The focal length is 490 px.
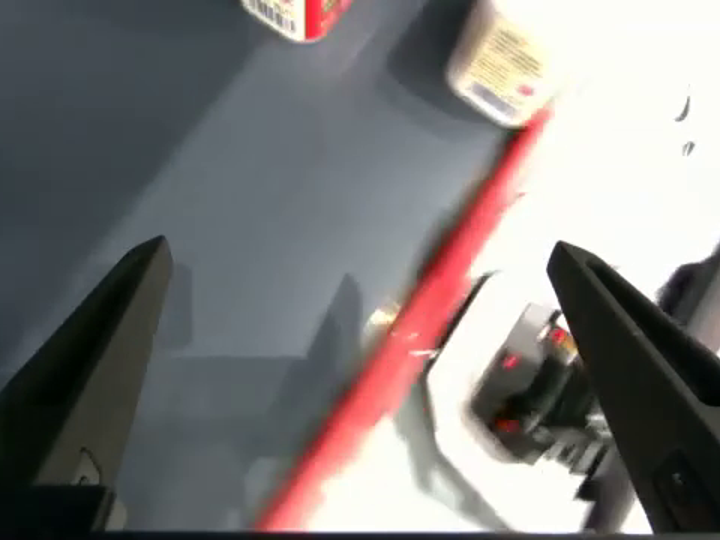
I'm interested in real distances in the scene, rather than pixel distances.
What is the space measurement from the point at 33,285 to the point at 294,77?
176 millimetres

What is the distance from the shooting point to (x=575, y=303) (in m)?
0.120

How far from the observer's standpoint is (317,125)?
0.864 ft

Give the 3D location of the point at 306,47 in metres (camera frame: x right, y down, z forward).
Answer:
(-0.030, -0.123, 0.270)

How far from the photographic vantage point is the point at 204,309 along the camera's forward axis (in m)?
0.243

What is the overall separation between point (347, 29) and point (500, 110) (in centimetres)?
9.6

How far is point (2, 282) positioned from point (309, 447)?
179 millimetres

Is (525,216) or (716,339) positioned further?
(716,339)

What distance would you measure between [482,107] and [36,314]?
0.256 meters

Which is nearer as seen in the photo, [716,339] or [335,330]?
[335,330]

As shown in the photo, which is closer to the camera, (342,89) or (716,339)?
(342,89)

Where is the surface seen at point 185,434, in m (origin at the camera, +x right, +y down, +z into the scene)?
(-0.086, 0.080, 0.232)

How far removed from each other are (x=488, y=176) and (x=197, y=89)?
0.165 m

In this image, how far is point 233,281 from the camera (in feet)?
0.807

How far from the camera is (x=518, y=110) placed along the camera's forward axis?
25.5 cm

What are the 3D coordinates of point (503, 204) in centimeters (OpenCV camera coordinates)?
(7.6, -3.5, 26.8)

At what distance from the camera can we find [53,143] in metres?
0.251

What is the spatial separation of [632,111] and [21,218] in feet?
1.134

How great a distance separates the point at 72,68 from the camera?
0.259m

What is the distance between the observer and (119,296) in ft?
0.305

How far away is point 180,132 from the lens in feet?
0.843
